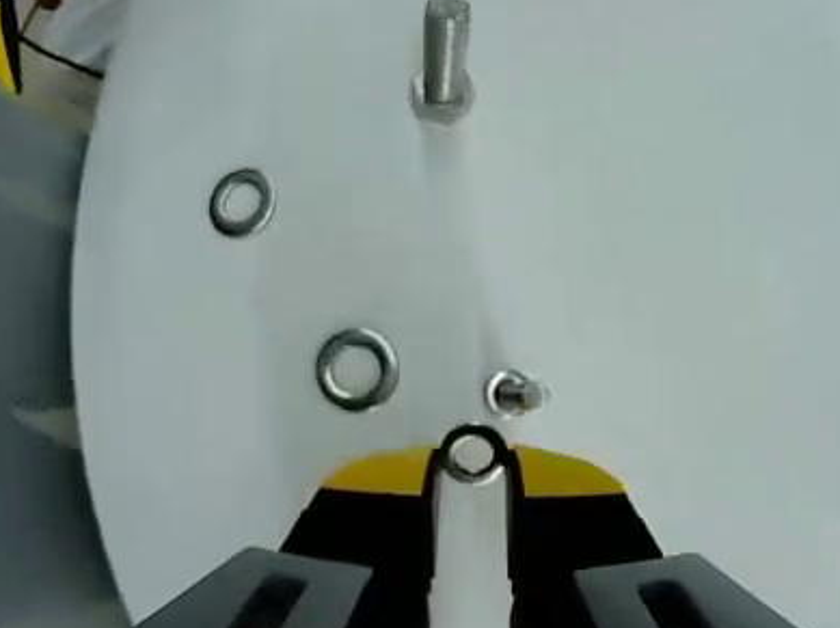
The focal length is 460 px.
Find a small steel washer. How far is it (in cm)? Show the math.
Pixel: (368, 339)
Endpoints: (357, 329), (357, 411)
Apparent span = 411 - 329 = 82 px
Actual span ~ 3.6 cm
Depth = focal length * actual span / apparent span = 460 * 3.6 / 82 = 20.2 cm
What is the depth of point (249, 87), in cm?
23.0
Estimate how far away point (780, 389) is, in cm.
19.4
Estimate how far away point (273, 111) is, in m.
0.225
